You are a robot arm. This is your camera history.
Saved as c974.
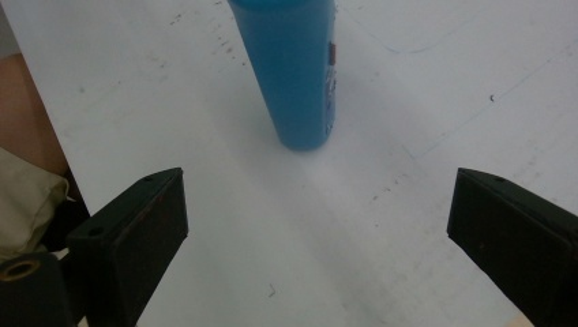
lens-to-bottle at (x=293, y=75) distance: 15.4cm
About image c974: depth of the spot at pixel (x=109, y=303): 6.3cm
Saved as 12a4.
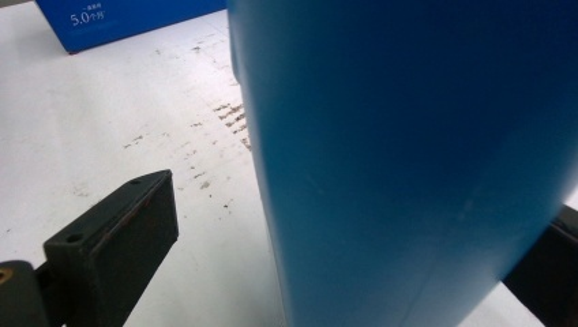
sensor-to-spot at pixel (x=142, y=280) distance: 7.6cm
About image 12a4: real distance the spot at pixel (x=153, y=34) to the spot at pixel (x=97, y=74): 9.2cm
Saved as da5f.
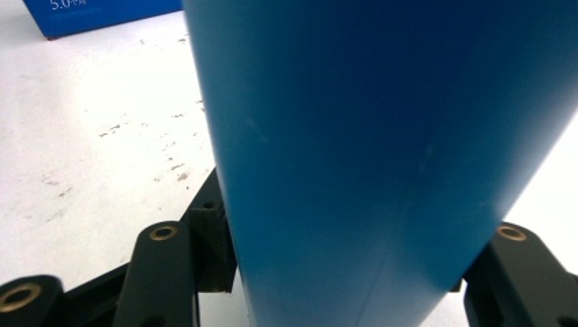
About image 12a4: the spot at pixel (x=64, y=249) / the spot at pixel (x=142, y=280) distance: 2.5cm
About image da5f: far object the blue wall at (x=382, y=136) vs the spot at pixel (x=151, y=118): the spot at pixel (x=151, y=118)
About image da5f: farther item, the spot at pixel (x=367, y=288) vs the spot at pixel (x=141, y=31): the spot at pixel (x=141, y=31)
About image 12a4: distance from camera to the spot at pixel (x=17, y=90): 27.4cm
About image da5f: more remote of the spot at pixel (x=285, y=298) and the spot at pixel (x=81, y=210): the spot at pixel (x=81, y=210)
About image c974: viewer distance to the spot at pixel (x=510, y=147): 23.1cm
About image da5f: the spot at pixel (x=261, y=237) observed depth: 5.8cm
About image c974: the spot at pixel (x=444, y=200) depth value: 22.4cm
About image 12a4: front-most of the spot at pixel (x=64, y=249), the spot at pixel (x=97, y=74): the spot at pixel (x=64, y=249)
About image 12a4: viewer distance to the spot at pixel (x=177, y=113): 24.2cm
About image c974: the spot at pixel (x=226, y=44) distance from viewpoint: 29.2cm
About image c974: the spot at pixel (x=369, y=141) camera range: 24.5cm
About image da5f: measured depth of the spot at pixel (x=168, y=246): 6.9cm
